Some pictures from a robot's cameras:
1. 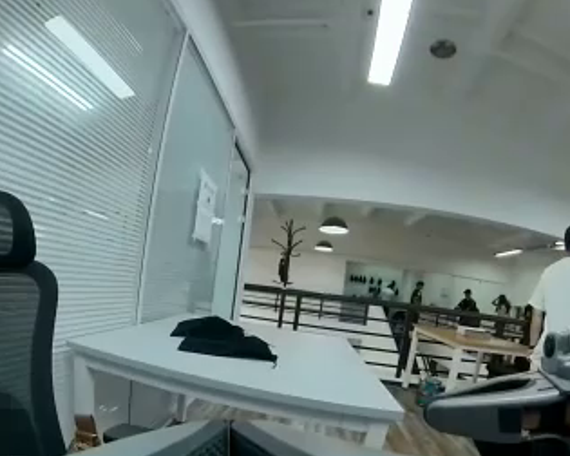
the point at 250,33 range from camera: 2513 mm.
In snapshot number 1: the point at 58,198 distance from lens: 663 mm.
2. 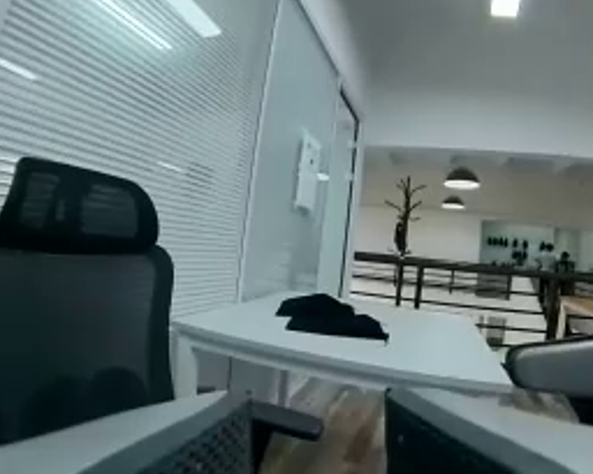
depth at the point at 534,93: 3002 mm.
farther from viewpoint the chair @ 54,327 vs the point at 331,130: The point at 331,130.
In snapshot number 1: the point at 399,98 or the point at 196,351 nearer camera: The point at 196,351.
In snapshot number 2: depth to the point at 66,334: 629 mm.
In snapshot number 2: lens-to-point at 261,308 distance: 1476 mm.
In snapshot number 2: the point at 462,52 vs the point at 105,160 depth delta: 2337 mm.
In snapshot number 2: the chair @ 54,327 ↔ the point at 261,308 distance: 931 mm.
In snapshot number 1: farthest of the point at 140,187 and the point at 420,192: The point at 420,192.
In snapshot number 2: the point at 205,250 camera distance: 1287 mm.
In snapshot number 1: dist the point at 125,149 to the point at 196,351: 843 mm.
